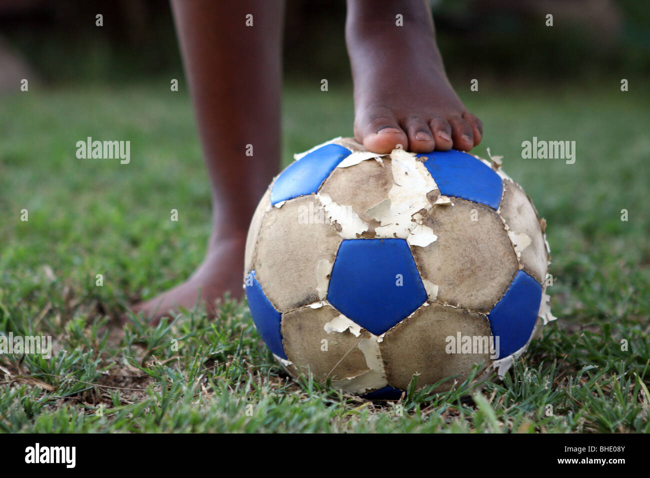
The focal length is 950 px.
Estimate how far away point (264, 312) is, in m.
0.71
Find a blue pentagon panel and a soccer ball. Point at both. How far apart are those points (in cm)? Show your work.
Blue pentagon panel: at (375, 283), depth ≈ 67.1 cm
Soccer ball: at (395, 268), depth ≈ 67.0 cm
Gap in the image plane ≈ 1.8 cm
Depth gap = 67.1 − 67.0 = 0.1 cm
Distance = √(gap in the image plane² + depth gap²) = √(1.8² + 0.1²) = 1.8 cm
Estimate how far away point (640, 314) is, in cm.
87.0
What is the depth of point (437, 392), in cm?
70.0
